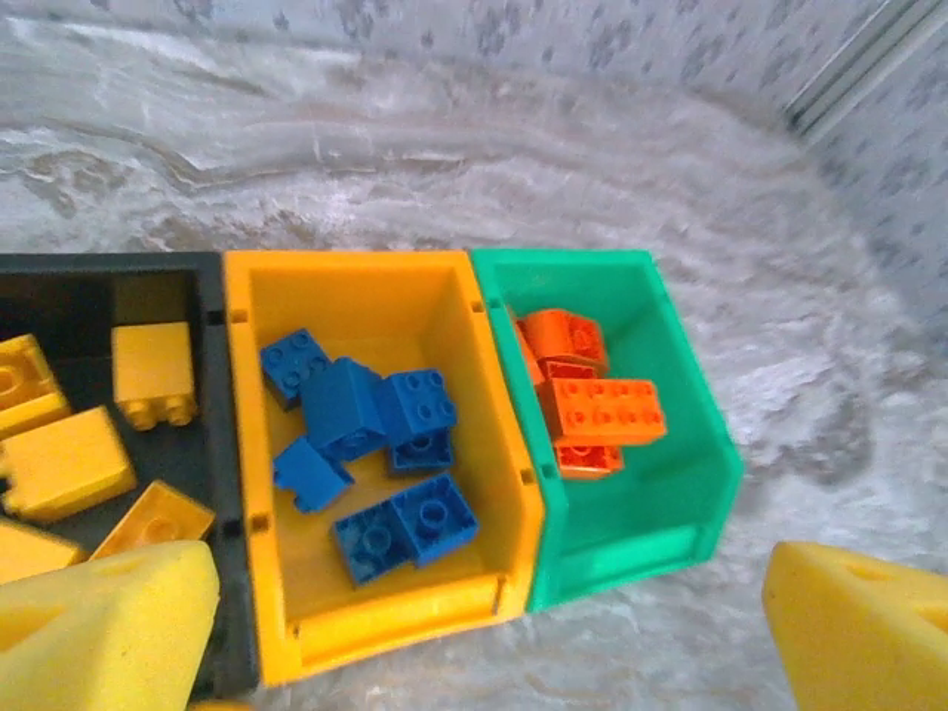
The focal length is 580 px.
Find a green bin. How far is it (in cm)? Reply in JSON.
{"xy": [649, 519], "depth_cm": 35.8}
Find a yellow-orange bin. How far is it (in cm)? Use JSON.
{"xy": [396, 311], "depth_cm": 32.6}
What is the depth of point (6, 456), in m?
0.234
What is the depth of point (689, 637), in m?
0.336
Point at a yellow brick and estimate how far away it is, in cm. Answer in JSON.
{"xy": [153, 376], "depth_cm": 26.9}
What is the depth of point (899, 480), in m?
0.453
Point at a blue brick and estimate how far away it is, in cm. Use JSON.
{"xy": [314, 477], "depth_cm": 27.1}
